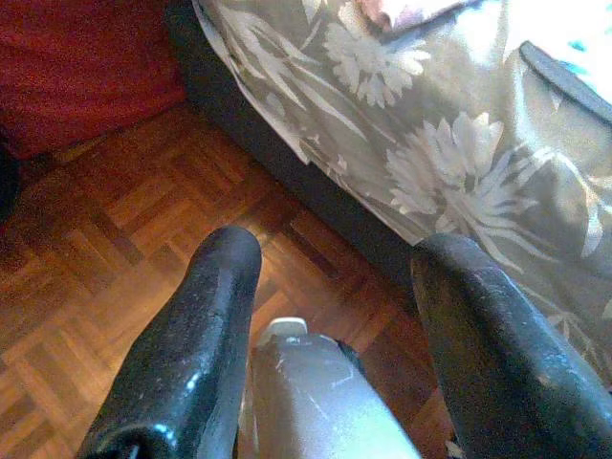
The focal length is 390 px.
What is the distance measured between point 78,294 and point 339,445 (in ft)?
2.051

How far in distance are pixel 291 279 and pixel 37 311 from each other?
414 millimetres

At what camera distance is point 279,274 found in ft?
2.248

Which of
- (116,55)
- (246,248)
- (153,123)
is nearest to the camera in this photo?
(246,248)

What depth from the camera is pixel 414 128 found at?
0.384m

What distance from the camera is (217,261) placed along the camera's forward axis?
0.260 ft

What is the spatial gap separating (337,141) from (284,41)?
127 mm

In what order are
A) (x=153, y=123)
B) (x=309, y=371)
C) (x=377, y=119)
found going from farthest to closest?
(x=153, y=123) → (x=377, y=119) → (x=309, y=371)

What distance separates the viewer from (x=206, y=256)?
8.3 centimetres

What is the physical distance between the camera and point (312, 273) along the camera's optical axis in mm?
689

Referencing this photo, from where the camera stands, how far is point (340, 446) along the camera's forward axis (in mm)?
147

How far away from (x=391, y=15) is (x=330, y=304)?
1.538 feet

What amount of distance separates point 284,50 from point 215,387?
0.440 m

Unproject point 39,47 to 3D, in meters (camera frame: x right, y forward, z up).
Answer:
(-0.402, 0.567, 0.274)

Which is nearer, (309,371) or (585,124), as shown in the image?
(309,371)

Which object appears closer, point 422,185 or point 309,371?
point 309,371

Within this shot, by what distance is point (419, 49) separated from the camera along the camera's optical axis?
34.5 centimetres

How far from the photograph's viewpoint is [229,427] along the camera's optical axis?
2.61 inches

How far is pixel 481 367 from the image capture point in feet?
0.219

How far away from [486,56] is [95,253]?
649 mm

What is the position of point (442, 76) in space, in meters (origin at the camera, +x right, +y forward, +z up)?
(0.118, 0.341, 0.138)

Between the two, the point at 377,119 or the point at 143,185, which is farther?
the point at 143,185

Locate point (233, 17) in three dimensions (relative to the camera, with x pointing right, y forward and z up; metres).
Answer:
(-0.090, 0.455, 0.255)
